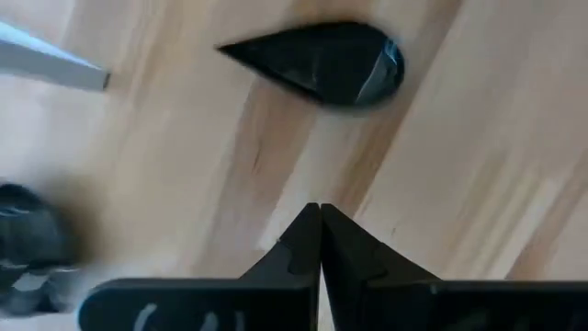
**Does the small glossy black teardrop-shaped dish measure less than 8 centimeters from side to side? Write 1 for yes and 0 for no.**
1

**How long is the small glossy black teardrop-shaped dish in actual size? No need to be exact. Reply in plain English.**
I make the small glossy black teardrop-shaped dish about 9 centimeters.

